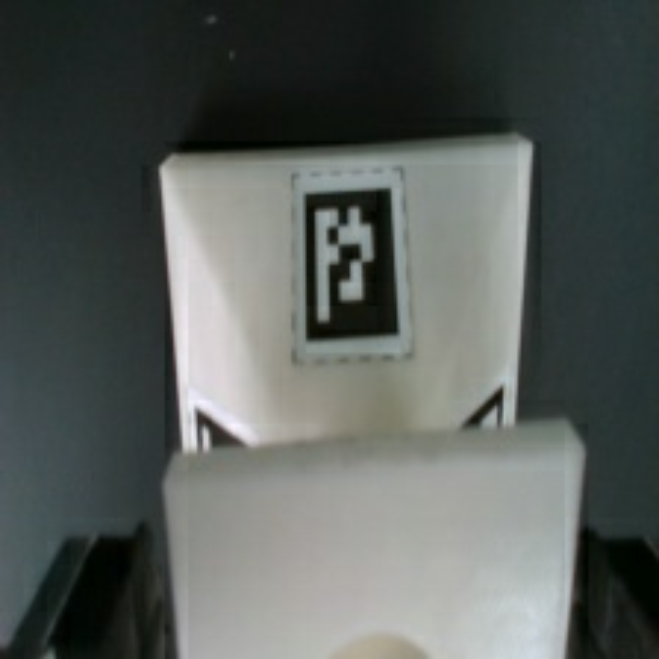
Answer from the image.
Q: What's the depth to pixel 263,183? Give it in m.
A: It's roughly 0.107 m from the lens.
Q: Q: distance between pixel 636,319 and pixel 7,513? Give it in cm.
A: Around 18.2 cm.
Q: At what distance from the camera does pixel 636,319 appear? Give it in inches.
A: I'd say 5.2 in.
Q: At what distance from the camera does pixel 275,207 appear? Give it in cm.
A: It's about 10.7 cm away.
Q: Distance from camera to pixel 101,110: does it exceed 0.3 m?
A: no
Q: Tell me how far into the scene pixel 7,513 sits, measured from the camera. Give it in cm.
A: 13.3 cm.
